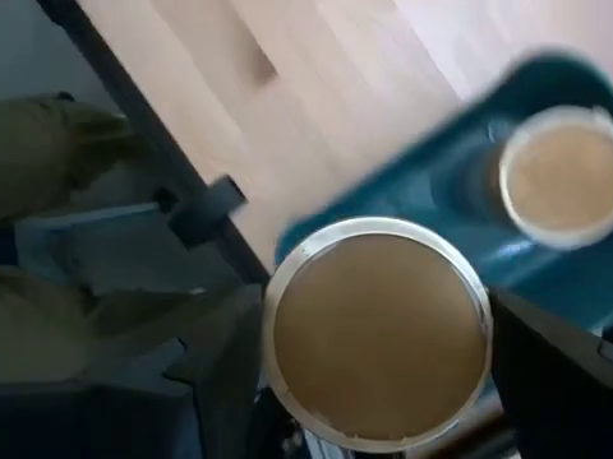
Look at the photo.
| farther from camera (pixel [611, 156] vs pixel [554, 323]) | pixel [611, 156] |
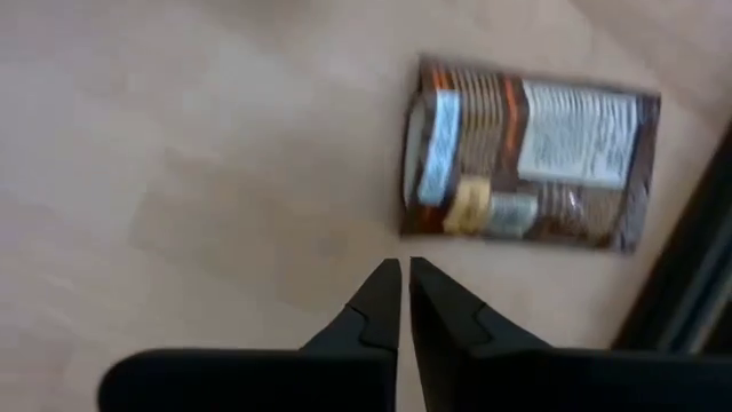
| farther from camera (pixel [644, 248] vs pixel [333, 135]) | pixel [644, 248] |
